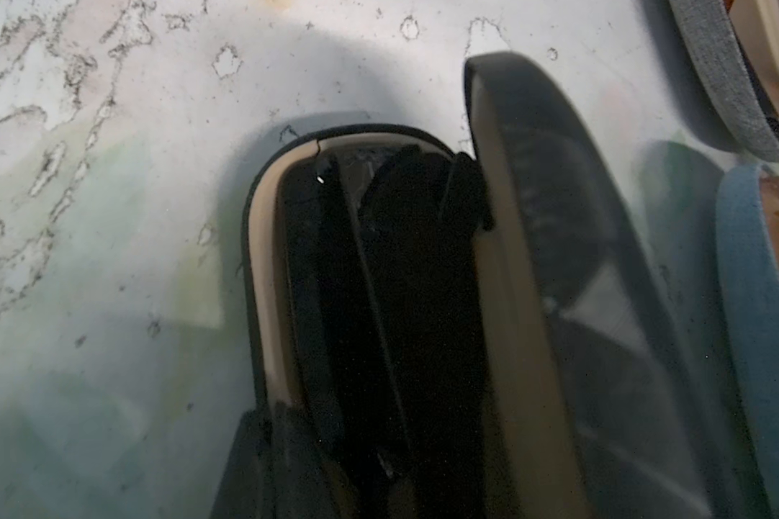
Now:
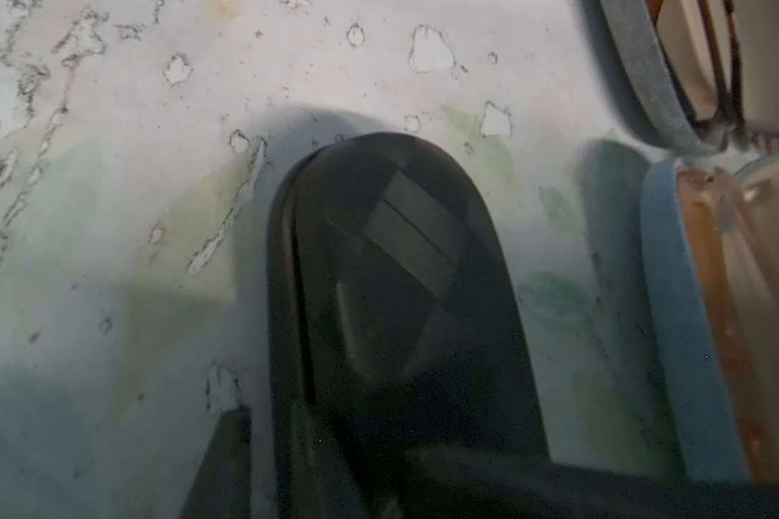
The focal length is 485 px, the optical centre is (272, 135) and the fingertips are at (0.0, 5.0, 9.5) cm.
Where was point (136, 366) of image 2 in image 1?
[185, 374]
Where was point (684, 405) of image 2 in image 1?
[767, 432]
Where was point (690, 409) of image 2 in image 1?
[774, 436]
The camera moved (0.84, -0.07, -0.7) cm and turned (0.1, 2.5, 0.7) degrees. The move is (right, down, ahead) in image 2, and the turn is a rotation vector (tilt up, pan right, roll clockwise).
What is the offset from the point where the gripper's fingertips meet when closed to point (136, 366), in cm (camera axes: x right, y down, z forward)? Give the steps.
In image 1: (185, 374)
Lens distortion: small
With the camera's turn undone = (185, 374) rotated by (-0.1, -2.5, -0.7) degrees = (166, 378)
Shift in x = 166 − 136 = 30 px
Pixels from centre = 166 − 272 = -106 px
Depth = (focal length × move right − pixels from centre × move ahead) ÷ shift = (485 × 0.84 − (-106) × (-0.7)) ÷ 30 = (407.4 − 74.2) ÷ 30 = 333.2 ÷ 30 = 11.1 cm
Right of the camera ≈ -3.1 cm
Down from the camera ≈ 4.9 cm
From the fingertips = (right, down, depth) − fingertips = (-3.1, 4.9, 11.1) − (0.0, 5.0, 9.5) = (-3.1, -0.1, 1.6) cm
Between the fingers? maybe
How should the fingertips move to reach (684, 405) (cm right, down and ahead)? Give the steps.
In image 1: (767, 432)
Lens distortion: small
With the camera's turn undone = (767, 432) rotated by (-0.1, -2.5, -0.7) degrees = (729, 415)
Shift in x = 729 − 684 = 45 px
Pixels from centre = 729 − 272 = 457 px
Depth = (focal length × move right − pixels from centre × move ahead) ÷ shift = (485 × 0.84 − 457 × (-0.7)) ÷ 45 = (407.4 − (-319.9)) ÷ 45 = 727.3 ÷ 45 = 16.2 cm
Right of the camera ≈ 13.8 cm
Down from the camera ≈ 8.4 cm
From the fingertips = (right, down, depth) − fingertips = (13.8, 8.4, 16.2) − (0.0, 5.0, 9.5) = (13.8, 3.4, 6.7) cm
Between the fingers? no
